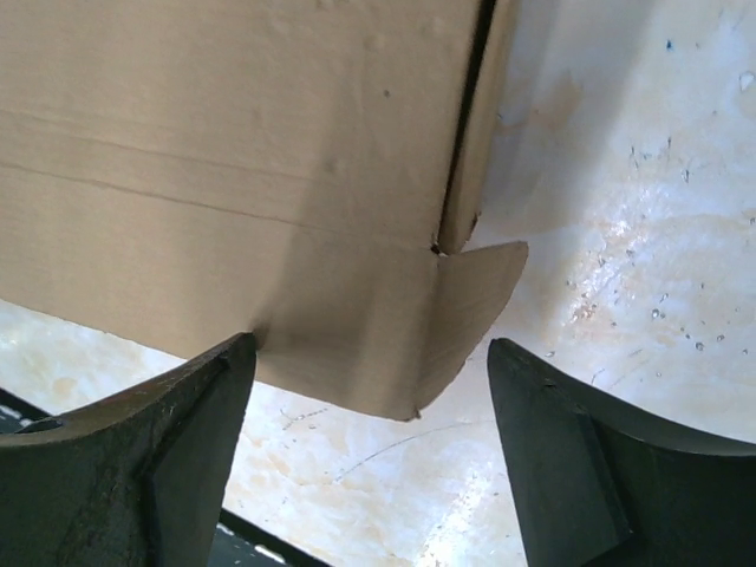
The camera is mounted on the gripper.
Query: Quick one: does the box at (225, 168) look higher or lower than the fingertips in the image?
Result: higher
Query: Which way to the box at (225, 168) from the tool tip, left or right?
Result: left
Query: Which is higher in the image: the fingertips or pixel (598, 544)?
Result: the fingertips
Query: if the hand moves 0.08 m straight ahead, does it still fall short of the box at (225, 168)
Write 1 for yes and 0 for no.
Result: 0
